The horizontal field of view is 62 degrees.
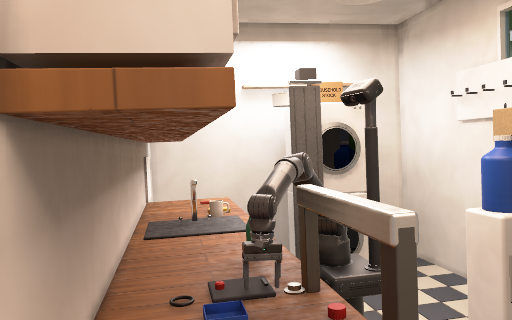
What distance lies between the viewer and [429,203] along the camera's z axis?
4.57 m

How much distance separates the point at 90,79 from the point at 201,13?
0.598 ft

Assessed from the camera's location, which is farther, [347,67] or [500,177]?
[347,67]

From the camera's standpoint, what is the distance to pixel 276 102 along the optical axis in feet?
13.72

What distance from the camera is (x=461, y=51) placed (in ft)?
12.97

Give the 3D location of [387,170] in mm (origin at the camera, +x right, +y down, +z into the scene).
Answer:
(1557, 124, 5047)

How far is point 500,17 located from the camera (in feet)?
11.29

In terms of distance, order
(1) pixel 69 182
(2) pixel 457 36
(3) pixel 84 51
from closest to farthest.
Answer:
(3) pixel 84 51
(1) pixel 69 182
(2) pixel 457 36

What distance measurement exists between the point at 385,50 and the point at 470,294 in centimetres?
300.3

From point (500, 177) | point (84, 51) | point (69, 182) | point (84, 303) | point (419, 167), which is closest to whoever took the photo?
point (84, 51)

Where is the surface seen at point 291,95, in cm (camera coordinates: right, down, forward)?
(30.3, -55.0, 363.8)

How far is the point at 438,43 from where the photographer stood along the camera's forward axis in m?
4.28

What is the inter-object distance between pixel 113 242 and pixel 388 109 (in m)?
4.16

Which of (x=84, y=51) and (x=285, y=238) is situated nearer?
(x=84, y=51)

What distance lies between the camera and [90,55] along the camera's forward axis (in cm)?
60.3

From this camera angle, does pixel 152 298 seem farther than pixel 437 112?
No

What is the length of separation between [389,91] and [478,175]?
1.59 metres

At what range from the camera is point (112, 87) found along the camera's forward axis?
595 millimetres

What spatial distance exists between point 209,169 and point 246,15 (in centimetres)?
166.7

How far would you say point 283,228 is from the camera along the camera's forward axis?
482.0cm

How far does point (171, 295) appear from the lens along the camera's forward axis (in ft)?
4.07

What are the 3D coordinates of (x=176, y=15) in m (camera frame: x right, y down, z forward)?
(-0.114, -0.206, 0.609)

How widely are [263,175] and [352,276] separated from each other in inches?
122.06
